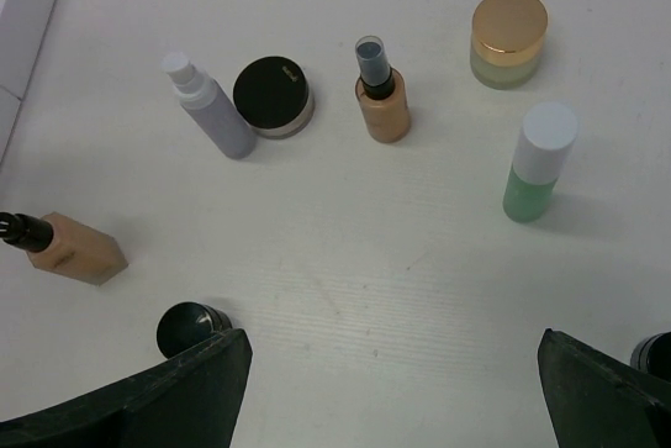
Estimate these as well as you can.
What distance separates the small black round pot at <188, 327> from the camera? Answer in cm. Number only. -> 34.8
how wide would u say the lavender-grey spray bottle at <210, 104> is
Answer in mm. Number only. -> 29
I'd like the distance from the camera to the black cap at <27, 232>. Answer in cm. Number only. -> 31.8
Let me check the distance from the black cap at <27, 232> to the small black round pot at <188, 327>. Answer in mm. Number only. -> 119
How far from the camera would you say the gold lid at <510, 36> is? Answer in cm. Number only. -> 35.3
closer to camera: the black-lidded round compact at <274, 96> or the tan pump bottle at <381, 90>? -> tan pump bottle
